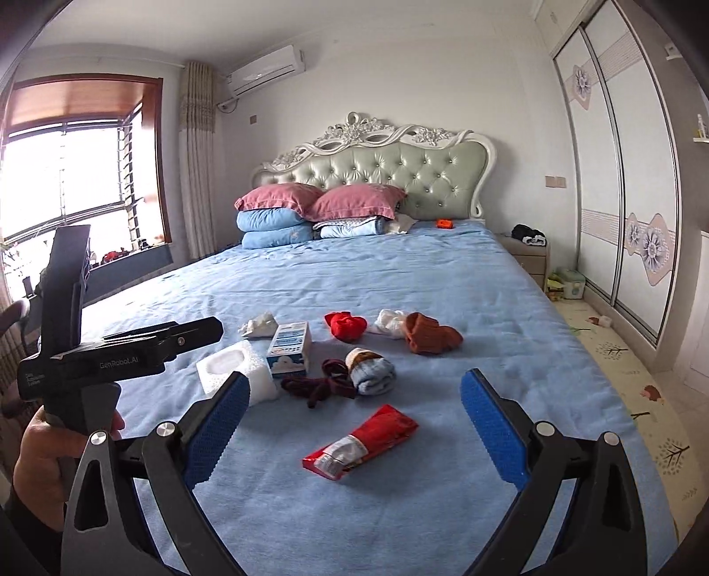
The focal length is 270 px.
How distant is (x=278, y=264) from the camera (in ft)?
3.70

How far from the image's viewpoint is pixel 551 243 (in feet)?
5.77

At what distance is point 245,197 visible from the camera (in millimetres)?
1879

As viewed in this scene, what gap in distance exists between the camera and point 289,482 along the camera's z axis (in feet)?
0.65

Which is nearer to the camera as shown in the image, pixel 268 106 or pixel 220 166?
pixel 268 106

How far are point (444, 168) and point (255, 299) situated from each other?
1.70m

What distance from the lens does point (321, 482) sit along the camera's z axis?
0.644ft

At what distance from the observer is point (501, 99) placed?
147.1 cm

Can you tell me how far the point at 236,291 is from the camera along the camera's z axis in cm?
83.0

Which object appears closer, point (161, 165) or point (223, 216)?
point (161, 165)

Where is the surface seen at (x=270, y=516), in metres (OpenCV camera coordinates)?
(-0.068, 0.177, 0.160)

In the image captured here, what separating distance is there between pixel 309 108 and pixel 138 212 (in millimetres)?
2003

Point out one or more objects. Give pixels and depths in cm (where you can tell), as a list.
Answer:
- red wrapper (361,443): 20.8 cm
- foam block (234,367)

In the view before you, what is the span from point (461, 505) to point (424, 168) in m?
2.05

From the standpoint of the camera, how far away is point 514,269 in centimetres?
72.2

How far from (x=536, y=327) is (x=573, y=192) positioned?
2036 mm

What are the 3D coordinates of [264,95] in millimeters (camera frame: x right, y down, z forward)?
(-885, -2016, 2047)

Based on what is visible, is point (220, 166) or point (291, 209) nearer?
point (291, 209)
